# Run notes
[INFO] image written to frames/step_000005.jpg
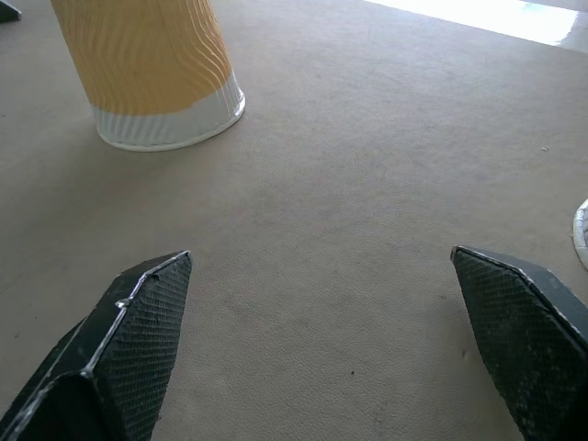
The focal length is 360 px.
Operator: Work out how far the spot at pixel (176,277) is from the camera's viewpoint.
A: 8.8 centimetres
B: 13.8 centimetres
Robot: A
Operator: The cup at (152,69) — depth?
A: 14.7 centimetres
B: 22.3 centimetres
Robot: A
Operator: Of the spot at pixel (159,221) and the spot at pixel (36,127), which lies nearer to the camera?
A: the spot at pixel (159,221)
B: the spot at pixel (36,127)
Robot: A
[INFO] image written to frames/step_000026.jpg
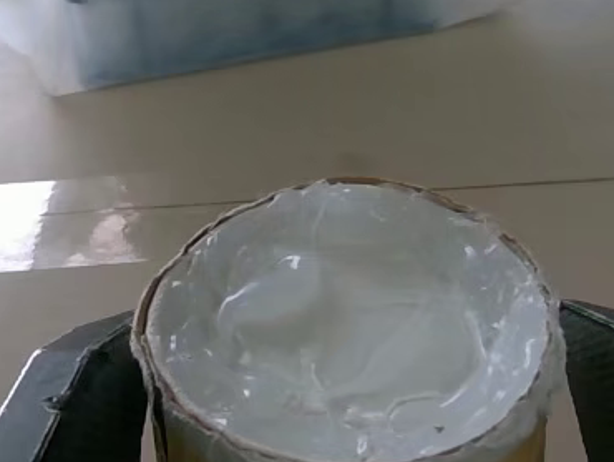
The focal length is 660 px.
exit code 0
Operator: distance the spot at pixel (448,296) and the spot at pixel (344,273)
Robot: 1.4 centimetres
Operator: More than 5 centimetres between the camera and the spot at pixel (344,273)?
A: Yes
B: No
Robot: A
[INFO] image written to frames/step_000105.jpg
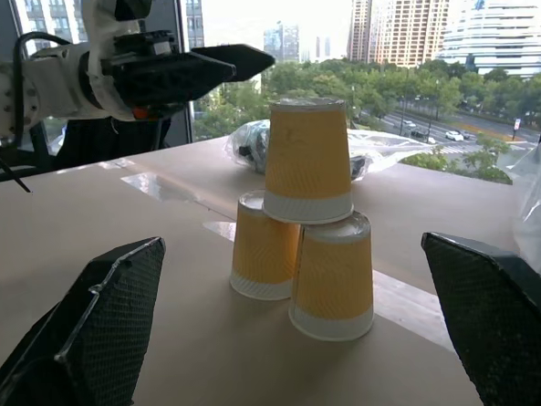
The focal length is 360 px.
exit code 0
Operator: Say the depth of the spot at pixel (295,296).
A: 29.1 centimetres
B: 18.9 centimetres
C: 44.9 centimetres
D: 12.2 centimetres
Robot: A
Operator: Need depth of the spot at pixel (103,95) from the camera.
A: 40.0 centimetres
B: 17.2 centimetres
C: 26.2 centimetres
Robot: C
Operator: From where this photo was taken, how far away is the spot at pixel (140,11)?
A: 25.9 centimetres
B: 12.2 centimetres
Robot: A
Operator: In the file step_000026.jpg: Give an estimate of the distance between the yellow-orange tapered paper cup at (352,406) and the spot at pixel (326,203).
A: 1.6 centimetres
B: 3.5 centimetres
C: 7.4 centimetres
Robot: B
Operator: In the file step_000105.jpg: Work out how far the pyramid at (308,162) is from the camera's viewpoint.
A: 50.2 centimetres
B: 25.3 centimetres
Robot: B
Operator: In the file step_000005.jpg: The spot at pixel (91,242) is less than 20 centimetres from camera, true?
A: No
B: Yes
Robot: B
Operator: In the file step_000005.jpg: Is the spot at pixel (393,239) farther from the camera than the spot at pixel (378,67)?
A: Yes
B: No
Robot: B
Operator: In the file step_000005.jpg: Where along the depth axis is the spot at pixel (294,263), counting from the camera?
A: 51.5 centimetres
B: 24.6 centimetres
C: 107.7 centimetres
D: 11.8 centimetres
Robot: D
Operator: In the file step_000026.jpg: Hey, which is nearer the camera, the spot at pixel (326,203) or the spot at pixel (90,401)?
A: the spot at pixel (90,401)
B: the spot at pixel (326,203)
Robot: A
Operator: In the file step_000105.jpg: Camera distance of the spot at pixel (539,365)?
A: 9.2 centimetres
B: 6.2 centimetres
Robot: B
